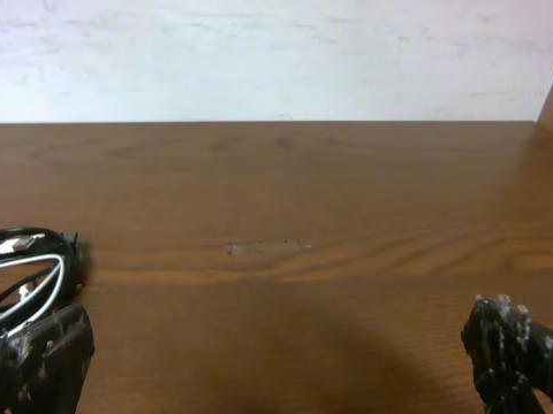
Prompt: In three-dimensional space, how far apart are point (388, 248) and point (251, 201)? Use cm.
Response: 15.3 cm

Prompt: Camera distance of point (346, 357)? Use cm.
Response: 26.5 cm

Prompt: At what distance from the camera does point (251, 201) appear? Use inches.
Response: 16.4 in

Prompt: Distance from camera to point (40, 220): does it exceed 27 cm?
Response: Yep

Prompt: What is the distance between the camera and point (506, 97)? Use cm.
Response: 62.9 cm

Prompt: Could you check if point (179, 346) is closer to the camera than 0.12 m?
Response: Nope

